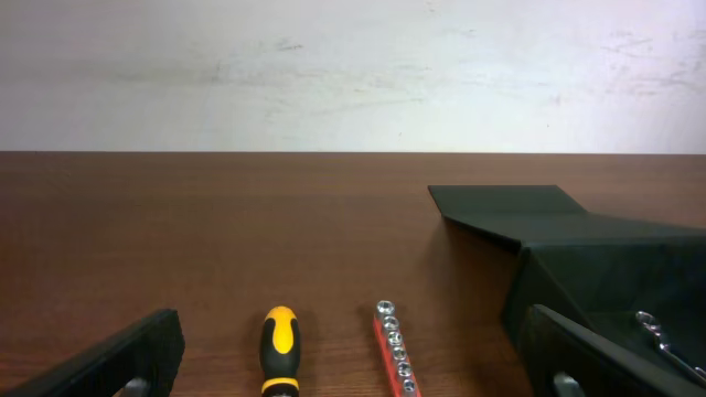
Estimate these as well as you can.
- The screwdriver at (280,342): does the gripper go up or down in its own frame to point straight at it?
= down
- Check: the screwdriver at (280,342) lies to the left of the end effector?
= yes
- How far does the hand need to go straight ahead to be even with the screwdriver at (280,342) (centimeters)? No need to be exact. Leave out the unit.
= 11
